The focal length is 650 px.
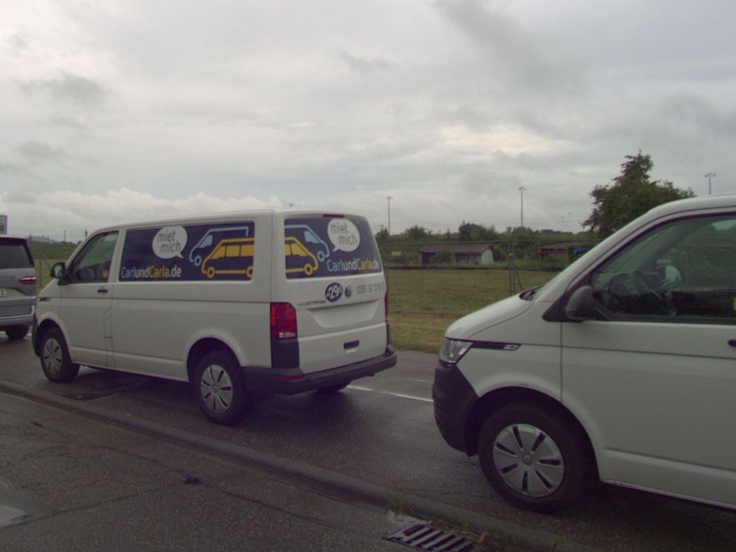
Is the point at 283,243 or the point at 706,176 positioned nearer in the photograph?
the point at 706,176

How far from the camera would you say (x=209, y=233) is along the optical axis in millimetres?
6057

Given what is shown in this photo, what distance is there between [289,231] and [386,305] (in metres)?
1.56

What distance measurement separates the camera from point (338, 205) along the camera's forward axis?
248 inches

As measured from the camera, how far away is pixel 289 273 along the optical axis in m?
5.62

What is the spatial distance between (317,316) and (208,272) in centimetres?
114

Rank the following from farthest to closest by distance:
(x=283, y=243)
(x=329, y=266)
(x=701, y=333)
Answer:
(x=329, y=266), (x=283, y=243), (x=701, y=333)

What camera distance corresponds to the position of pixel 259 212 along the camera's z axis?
5745 mm

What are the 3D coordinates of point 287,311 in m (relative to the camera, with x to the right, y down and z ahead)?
(-0.69, 0.30, 5.56)

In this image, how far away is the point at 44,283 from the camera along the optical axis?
7.71 meters

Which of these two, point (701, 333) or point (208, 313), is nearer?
point (701, 333)

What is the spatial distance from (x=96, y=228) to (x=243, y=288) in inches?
103

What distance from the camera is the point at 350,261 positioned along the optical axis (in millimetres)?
6293

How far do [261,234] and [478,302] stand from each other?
1922 mm

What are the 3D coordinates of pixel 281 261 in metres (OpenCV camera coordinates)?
(-0.75, -0.13, 5.58)

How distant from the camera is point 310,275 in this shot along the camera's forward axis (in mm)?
5792

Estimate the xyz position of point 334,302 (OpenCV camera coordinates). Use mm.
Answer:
(-322, 241, 6037)

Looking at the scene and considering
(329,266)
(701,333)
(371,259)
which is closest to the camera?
(701,333)

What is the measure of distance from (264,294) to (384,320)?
1.54 meters

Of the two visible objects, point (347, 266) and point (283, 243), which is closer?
point (283, 243)

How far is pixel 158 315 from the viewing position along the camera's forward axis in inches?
248

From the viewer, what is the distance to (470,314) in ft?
15.1

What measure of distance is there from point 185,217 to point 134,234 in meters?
0.83
